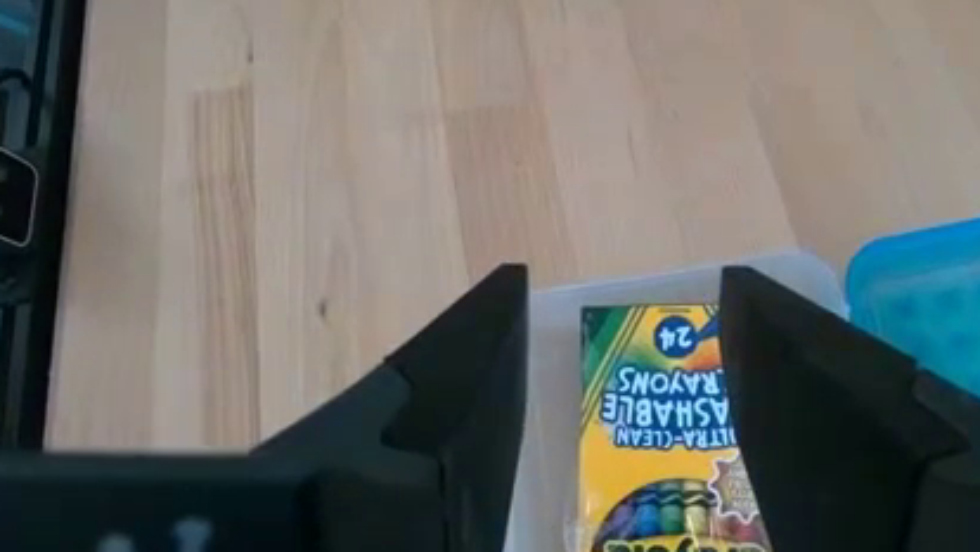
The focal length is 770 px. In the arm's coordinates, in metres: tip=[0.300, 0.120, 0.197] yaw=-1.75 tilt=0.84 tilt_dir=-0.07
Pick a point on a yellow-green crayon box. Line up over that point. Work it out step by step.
Yellow-green crayon box: pixel (671, 522)
Spot straight below the gripper: (639, 476)
Offset right in the image ≈ 0.010 m
Offset up in the image ≈ -0.014 m
Image right, in the arm's axes = (cos(yaw), sin(yaw)) = (cos(-1.75), sin(-1.75)) = (-0.178, -0.984)
Image up, in the arm's axes = (-sin(yaw), cos(yaw)) = (0.984, -0.178)
Move = offset right · image right + offset up · image up = 0.010 · (-0.178, -0.984) + (-0.014) · (0.984, -0.178) = (-0.016, -0.007) m
Target = tip + move = (0.300, 0.120) + (-0.016, -0.007) = (0.284, 0.113) m
Length of the move = √((-0.016)² + (-0.007)²) = 0.017 m
Lined up before the move (within 0.02 m)? 0.017 < 0.02, so yes
